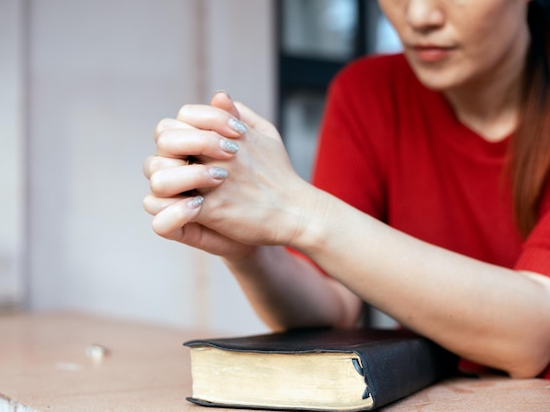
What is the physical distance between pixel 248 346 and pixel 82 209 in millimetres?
1921

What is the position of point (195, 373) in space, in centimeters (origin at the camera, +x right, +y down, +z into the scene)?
(-7, 15, 67)

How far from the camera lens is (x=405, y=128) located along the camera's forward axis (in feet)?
3.72

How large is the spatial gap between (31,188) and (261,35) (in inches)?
37.9

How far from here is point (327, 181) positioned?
3.60ft

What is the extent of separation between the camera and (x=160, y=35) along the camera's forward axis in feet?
8.67

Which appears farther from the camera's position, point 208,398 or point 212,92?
point 212,92

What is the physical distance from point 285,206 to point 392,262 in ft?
0.39

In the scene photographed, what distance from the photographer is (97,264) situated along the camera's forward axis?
251 centimetres

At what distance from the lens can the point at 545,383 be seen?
30.4 inches

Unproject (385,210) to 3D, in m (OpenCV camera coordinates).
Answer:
(0.17, 0.01, 1.18)

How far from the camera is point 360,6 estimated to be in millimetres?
2885

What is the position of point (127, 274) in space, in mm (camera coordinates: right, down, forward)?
(-503, 232, 2600)

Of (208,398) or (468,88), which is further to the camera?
(468,88)

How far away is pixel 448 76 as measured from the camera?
93cm

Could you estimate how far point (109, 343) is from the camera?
4.04 ft

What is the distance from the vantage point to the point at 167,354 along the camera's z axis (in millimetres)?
1056

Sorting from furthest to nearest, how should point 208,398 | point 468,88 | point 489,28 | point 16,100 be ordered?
point 16,100
point 468,88
point 489,28
point 208,398

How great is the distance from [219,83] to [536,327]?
201cm

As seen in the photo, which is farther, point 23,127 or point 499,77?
point 23,127

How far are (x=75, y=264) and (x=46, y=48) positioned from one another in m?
0.68

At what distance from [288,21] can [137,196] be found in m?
0.84

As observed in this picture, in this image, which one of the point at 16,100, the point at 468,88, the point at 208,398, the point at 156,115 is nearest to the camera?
the point at 208,398
